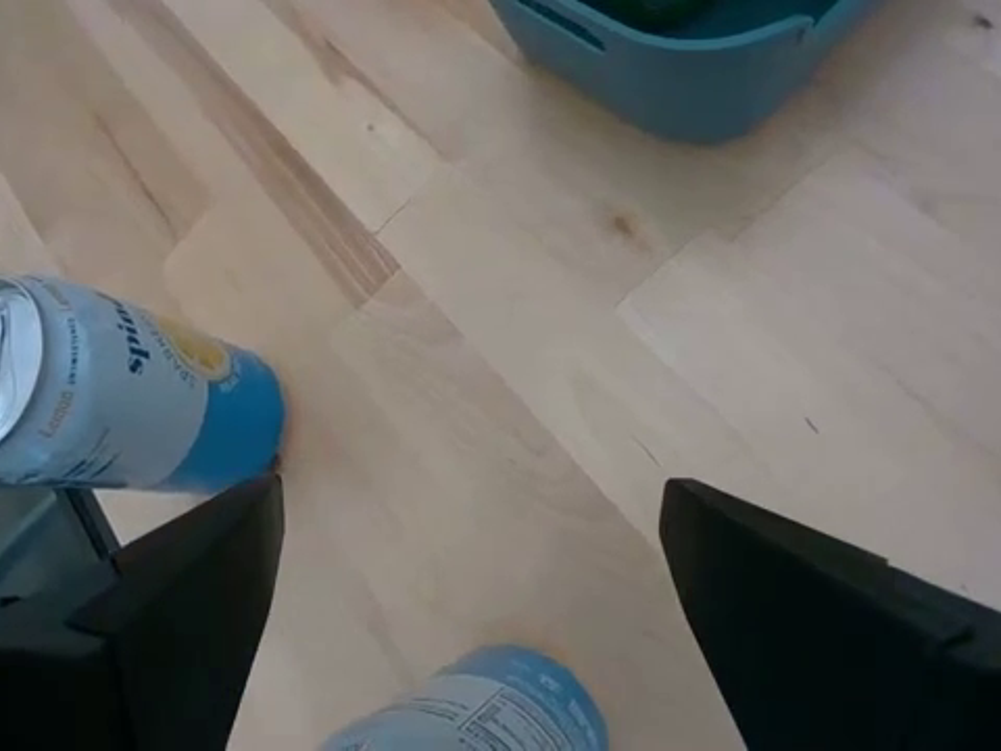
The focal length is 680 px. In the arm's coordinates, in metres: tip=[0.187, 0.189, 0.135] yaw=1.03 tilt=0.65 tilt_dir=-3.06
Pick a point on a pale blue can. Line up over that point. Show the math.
Pale blue can: pixel (472, 716)
Where the gripper would land: (608, 489)
Error right in the image ~ -0.019 m
Error up in the image ~ -0.051 m
Image right, in the arm's axes = (cos(yaw), sin(yaw)) = (cos(1.03), sin(1.03)) = (0.515, 0.857)
Image up, in the arm's axes = (-sin(yaw), cos(yaw)) = (-0.857, 0.515)
Move = error right * image right + error up * image up = -0.019 * (0.515, 0.857) + (-0.051) * (-0.857, 0.515) = (0.034, -0.043) m
Target = tip + move = (0.187, 0.189) + (0.034, -0.043) = (0.221, 0.146) m
Length of the move = sqrt(0.034**2 + (-0.043)**2) = 0.055 m
Lined up before moving (within 0.02 m)? 0.055 >= 0.02, so no
